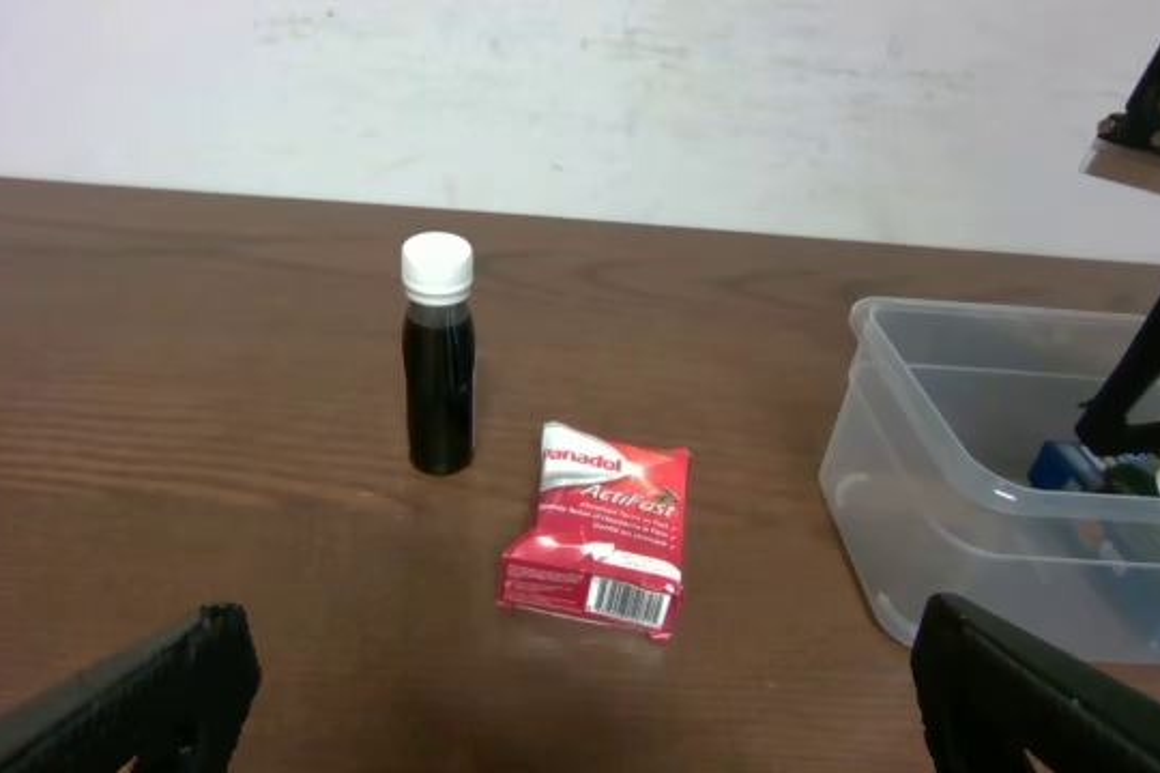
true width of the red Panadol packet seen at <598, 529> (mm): 60
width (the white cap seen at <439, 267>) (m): 0.028
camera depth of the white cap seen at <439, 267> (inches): 11.2
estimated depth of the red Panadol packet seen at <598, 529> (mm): 275
